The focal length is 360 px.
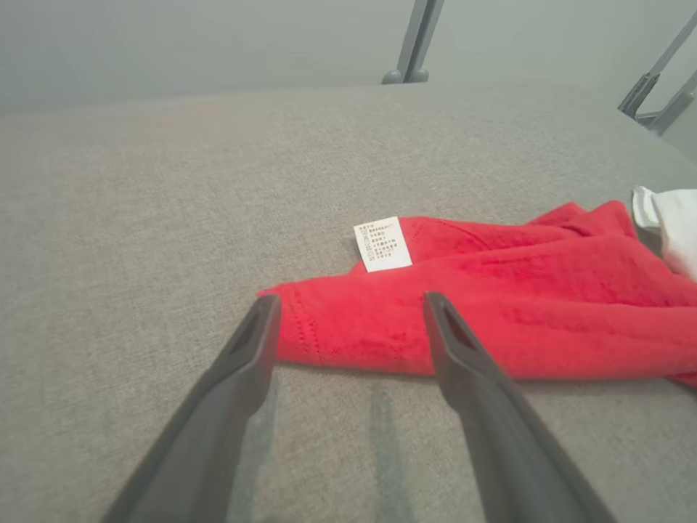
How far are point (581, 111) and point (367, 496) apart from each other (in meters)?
0.51

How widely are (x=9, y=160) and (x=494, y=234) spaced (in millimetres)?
283

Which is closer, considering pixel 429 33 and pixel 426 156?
pixel 426 156

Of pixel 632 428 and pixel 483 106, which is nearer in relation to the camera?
pixel 632 428

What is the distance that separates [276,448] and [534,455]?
102 mm

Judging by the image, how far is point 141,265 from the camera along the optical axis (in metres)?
0.17

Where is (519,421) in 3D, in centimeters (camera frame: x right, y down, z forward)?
(3.1, 2.9, 6.3)

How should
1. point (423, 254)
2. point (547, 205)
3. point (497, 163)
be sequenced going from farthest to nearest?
point (497, 163)
point (547, 205)
point (423, 254)

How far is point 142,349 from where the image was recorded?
0.15 m

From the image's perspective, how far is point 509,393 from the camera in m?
0.07

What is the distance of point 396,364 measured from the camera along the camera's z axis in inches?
5.83

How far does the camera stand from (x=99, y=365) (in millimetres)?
139

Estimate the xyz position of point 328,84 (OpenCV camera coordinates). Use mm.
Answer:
(-35, -322, 663)

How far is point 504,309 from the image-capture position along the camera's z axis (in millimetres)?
160

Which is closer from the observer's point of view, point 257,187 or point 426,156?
point 257,187

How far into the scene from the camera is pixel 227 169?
229 millimetres

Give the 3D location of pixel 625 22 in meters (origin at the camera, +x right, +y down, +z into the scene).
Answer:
(0.734, -0.637, 0.909)

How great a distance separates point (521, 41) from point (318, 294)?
0.93 metres

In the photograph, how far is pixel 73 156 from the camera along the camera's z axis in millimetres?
217

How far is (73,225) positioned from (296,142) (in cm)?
14.7

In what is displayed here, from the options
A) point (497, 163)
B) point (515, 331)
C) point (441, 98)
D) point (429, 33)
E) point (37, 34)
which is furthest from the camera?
point (429, 33)

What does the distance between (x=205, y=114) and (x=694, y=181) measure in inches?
20.00

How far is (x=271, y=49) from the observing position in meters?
0.58
